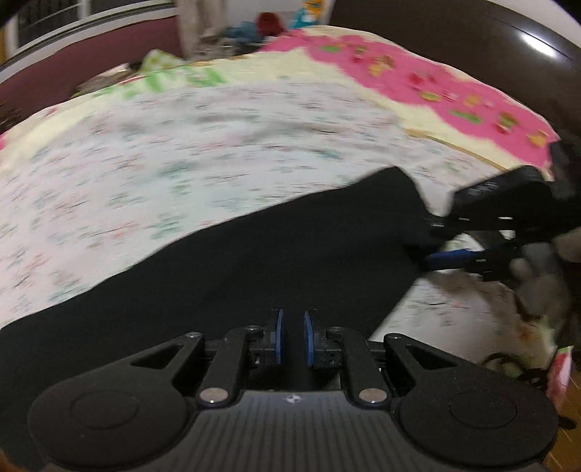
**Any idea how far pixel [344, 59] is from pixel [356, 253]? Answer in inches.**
33.1 in

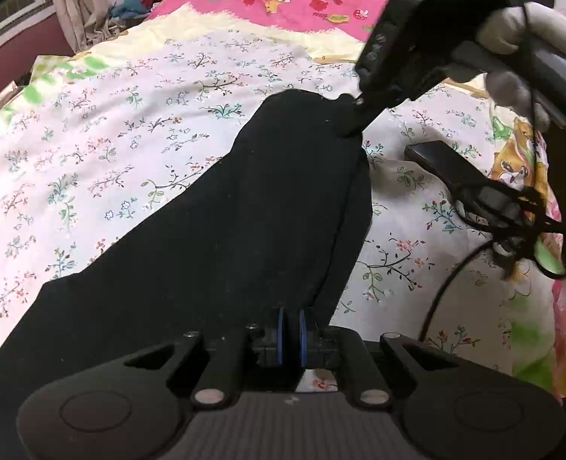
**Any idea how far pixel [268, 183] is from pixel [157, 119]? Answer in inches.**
7.5 in

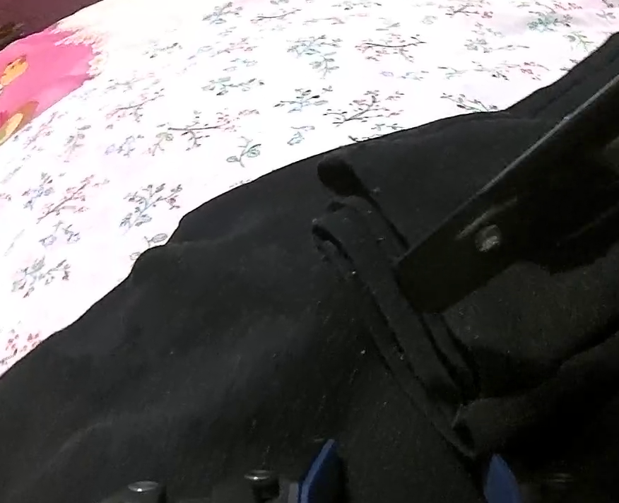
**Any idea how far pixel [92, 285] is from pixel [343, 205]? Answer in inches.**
6.0 in

